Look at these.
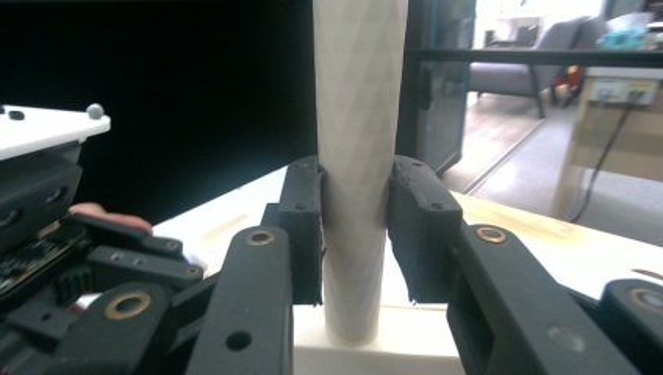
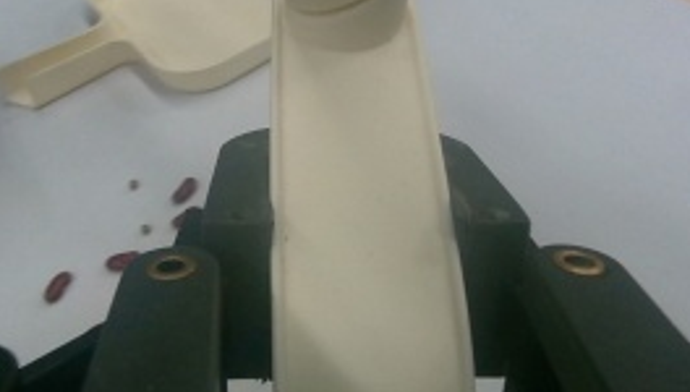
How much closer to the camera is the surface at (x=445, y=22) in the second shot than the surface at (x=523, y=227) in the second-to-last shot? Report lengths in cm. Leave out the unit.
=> 10.5
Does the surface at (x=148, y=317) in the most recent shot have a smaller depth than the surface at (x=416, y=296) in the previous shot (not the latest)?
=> yes
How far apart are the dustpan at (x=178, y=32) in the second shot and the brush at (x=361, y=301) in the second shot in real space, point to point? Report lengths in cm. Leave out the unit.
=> 35.1
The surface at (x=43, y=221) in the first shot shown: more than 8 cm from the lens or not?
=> yes
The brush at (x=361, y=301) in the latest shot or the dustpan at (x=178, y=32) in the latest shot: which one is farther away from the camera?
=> dustpan
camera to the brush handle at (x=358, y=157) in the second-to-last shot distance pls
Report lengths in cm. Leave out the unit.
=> 8.9
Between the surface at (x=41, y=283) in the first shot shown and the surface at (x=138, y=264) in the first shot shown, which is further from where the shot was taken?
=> surface at (x=138, y=264) in the first shot shown
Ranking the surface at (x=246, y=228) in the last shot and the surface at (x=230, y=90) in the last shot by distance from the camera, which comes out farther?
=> surface at (x=230, y=90) in the last shot
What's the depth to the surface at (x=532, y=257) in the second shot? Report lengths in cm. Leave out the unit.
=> 7.7
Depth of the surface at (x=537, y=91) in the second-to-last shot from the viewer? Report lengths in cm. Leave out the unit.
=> 298.5
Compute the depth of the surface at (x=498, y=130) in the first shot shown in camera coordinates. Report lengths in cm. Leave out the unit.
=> 275.4
